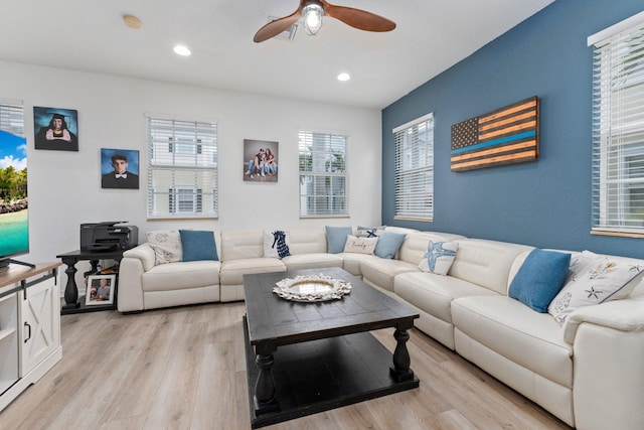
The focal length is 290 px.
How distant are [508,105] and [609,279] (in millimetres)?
1846

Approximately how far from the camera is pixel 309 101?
181 inches

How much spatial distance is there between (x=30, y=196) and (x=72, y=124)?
1.01 m

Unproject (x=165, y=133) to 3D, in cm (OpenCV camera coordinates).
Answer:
(-218, -114, 397)

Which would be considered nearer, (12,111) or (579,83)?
(579,83)

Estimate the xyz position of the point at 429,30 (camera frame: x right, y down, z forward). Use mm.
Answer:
(1018, -1749, 2709)

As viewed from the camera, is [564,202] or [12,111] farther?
[12,111]

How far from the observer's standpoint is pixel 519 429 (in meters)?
1.47

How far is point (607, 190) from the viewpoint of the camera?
2068 mm

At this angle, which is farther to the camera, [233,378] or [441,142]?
[441,142]

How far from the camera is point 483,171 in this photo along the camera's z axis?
10.2 feet

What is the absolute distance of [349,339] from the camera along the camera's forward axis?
2.38 meters

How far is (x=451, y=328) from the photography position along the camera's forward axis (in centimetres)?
223

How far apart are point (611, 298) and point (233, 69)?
4014 mm

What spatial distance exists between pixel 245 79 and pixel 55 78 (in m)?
2.27

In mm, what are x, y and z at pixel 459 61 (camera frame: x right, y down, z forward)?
(1613, -1796, 3350)

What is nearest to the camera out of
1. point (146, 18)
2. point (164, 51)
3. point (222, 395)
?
point (222, 395)

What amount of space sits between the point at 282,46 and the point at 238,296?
284 centimetres

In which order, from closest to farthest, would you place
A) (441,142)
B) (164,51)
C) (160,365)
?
(160,365) → (164,51) → (441,142)

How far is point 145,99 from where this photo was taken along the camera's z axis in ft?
12.6

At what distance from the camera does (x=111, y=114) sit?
371 cm

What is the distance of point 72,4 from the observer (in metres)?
2.37

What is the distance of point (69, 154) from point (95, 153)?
0.26 metres
